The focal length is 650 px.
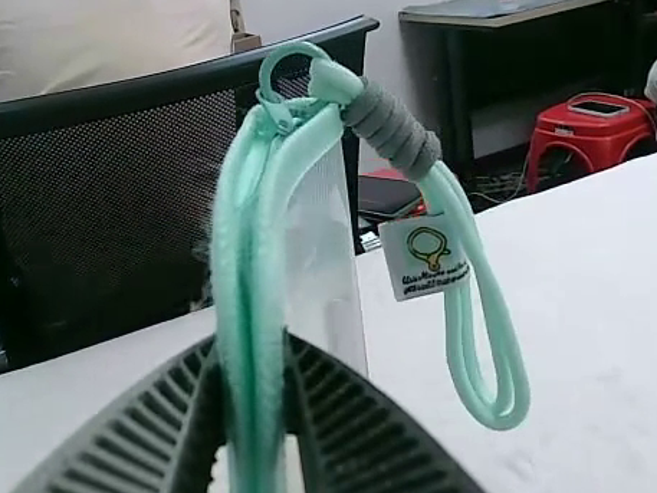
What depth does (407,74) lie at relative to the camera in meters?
2.56

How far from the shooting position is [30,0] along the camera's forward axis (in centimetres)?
74.5

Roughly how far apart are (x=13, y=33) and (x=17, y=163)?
0.675 feet

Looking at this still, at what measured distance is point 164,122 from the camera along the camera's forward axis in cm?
67.7

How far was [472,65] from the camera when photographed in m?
2.35

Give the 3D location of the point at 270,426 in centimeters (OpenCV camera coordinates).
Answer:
(-1.0, 3.2, 11.8)

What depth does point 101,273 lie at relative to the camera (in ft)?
2.52

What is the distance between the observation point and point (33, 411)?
0.42m

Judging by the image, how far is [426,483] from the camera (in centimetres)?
9.2

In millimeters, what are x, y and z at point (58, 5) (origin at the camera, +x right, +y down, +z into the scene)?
(-325, -291, 756)

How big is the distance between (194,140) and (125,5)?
0.23 meters

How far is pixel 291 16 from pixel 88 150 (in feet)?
5.95

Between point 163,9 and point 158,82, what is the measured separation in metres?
0.22

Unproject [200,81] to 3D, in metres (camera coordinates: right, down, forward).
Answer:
(-0.133, -0.172, 0.663)

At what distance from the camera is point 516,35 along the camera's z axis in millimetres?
2346

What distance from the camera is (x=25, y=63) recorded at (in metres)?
0.75

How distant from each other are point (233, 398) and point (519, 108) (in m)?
2.53
